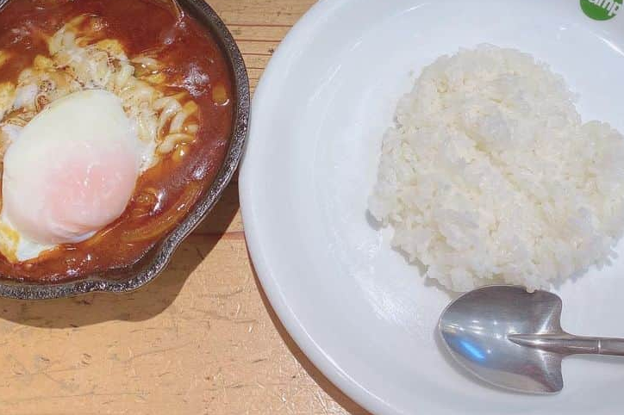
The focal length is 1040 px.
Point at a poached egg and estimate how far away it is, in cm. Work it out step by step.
Pixel: (66, 175)
Opposite edges: (7, 257), (121, 102)
Apparent size = √((121 − 7)² + (257 − 102)²) = 192 px
Actual size ≈ 7.8 cm
Depth = focal length × actual size / apparent size = 1040 × 7.8 / 192 = 42.2 cm
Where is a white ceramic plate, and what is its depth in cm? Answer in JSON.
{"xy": [612, 80], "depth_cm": 48.7}
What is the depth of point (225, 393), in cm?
42.5
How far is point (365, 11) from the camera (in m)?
0.490
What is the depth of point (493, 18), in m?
0.504
